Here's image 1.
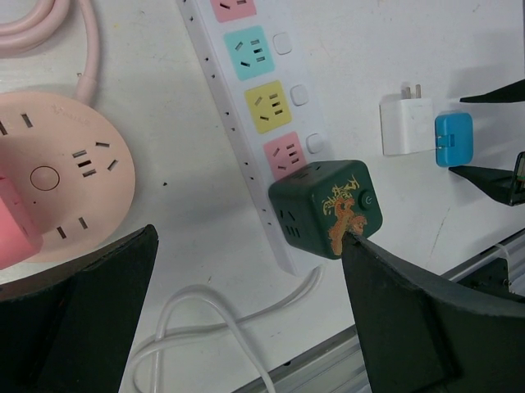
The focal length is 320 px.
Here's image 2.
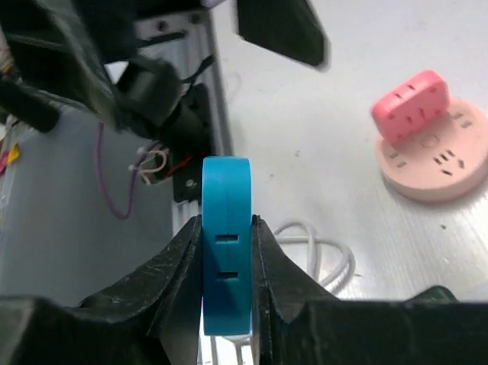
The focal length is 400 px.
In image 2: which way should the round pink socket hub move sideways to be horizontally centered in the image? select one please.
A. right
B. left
B

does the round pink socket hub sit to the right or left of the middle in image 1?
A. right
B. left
B

